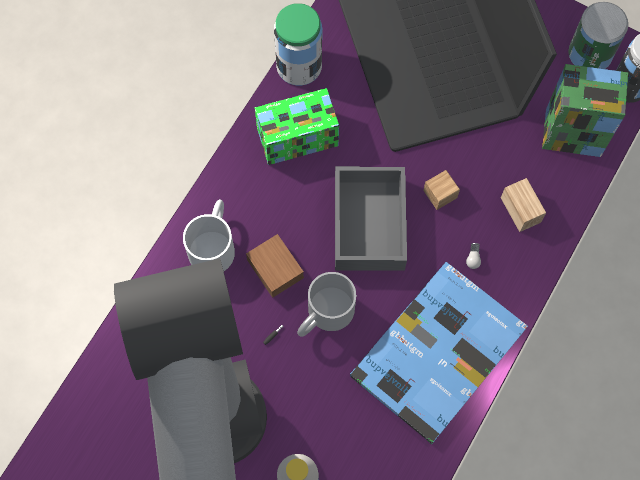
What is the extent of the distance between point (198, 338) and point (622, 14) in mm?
983

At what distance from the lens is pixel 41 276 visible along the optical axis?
2.816 meters

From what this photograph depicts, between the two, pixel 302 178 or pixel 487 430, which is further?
pixel 487 430

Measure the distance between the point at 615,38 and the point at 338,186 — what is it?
495 millimetres

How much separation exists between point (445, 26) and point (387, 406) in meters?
0.647

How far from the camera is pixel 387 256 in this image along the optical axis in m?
1.785

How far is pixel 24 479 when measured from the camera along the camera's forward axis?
172.8 cm

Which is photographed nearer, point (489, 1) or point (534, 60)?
point (534, 60)

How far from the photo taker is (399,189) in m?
1.863

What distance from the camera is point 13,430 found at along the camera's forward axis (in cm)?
269.5

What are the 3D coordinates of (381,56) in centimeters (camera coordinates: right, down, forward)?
(10.2, -30.4, 194.1)

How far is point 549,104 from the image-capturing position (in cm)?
188.9

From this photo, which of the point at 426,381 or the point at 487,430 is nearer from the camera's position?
the point at 426,381

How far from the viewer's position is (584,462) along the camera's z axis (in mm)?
2675

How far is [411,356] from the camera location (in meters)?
1.772

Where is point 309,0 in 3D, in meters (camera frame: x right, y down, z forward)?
(-0.027, -0.625, 3.062)

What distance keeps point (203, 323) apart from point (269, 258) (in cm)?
57.5
